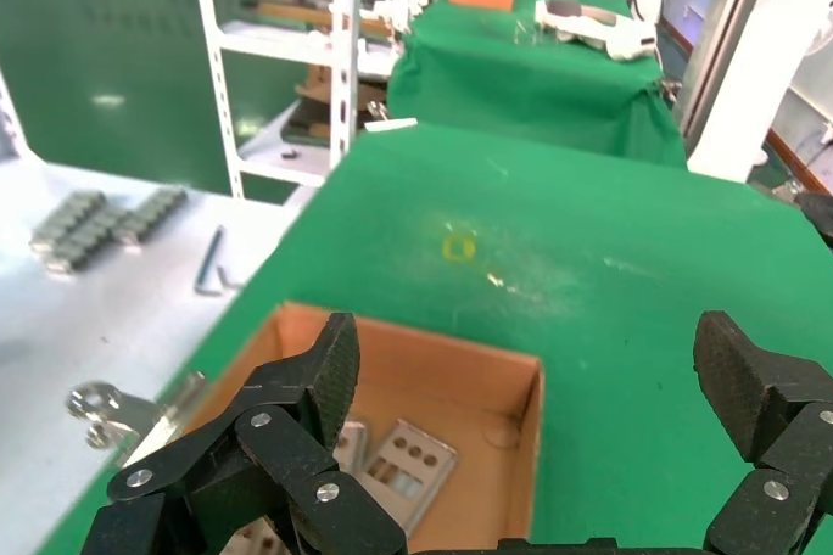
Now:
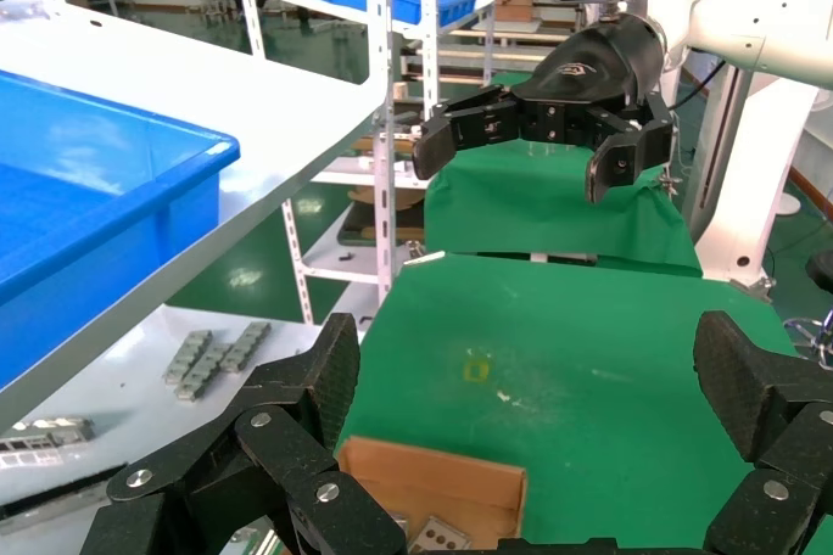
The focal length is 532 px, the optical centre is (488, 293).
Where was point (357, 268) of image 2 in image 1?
[304, 167]
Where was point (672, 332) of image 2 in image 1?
[696, 228]
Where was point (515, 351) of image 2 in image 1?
[508, 231]
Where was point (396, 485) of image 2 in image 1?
hidden
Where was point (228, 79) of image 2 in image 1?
out of view
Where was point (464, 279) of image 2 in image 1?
[441, 150]
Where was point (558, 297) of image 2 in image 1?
[557, 179]
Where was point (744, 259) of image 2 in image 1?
hidden
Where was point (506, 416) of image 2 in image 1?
[499, 303]
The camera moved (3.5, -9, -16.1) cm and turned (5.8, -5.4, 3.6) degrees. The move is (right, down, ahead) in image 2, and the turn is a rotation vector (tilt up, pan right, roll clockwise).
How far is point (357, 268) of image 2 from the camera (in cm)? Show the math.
Match in image 1: (304, 167)
Lens distortion: small
With the camera's turn undone = (304, 167) rotated by (-5.8, 5.4, -3.6) degrees = (356, 235)
Disparity in y = 235 − 268 = -33 px
Pixels from centre = 235 − 293 = -58 px
Depth = (focal length × move down − pixels from centre × move ahead) / disparity = (532 × (-9) − (-58) × (-16.1)) / (-33) = (-4788 − 933.8) / (-33) = -5721.8 / (-33) = 173.4 cm
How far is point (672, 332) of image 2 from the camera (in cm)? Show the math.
Match in image 1: (696, 228)
Lens distortion: small
With the camera's turn undone = (696, 228) rotated by (-5.8, 5.4, -3.6) degrees = (751, 266)
Disparity in x = 751 − 672 = 79 px
Pixels from centre = 751 − 488 = 263 px
Depth = (focal length × move right − pixels from centre × move ahead) / disparity = (532 × 3.5 − 263 × (-16.1)) / 79 = (1862 − (-4234.3)) / 79 = 6096.3 / 79 = 77.2 cm
